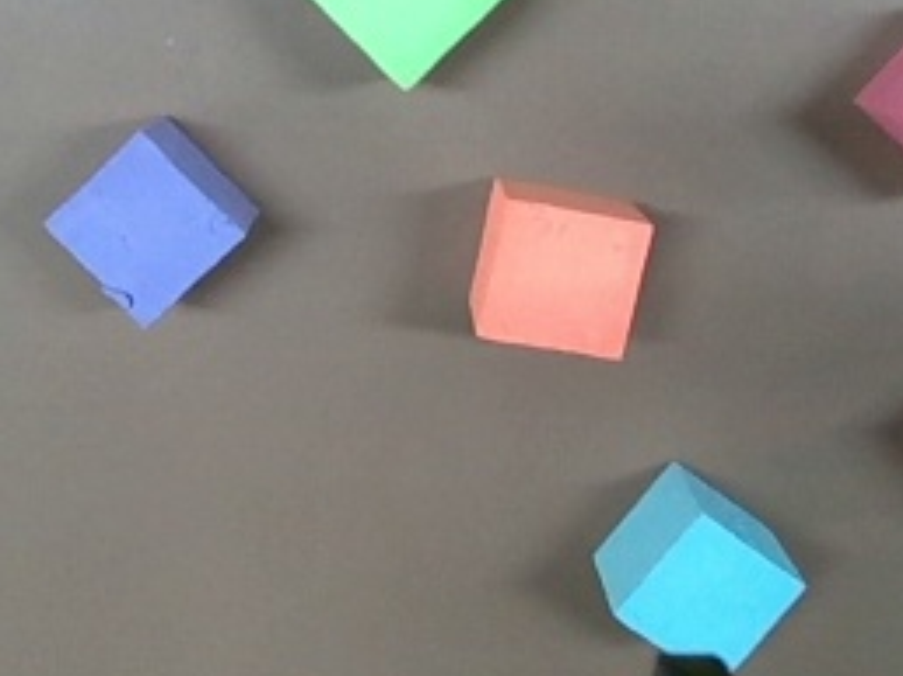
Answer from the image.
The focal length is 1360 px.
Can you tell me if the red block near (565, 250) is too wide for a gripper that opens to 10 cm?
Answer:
No.
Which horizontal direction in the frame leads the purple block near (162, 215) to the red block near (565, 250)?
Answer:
right
